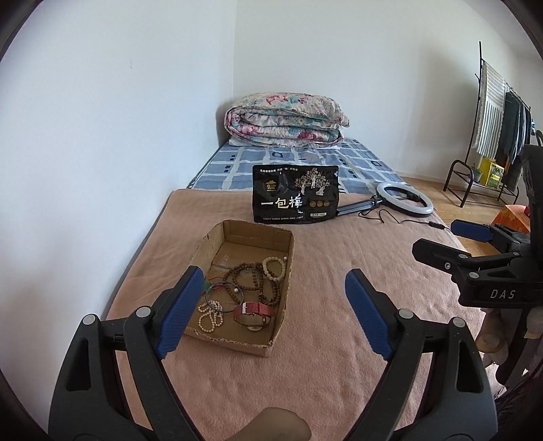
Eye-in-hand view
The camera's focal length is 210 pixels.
* **the shallow cardboard box near (254, 347) distance from lens (meters):** 0.24
* **the folded floral quilt near (285, 119) depth (meters):** 1.13
* **deeper object, the black snack bag near (295, 195) vs the red-strapped watch near (255, 310):** black snack bag
* **depth at the spot at (296, 116) (meters):** 1.12
* **the spot at (437, 112) vs the spot at (145, 60) farther:** spot at (437, 112)
* **foreground pick, the spot at (323, 192) vs the spot at (447, 195):** spot at (323, 192)
* **viewer distance to the spot at (411, 148) (meters):** 1.65
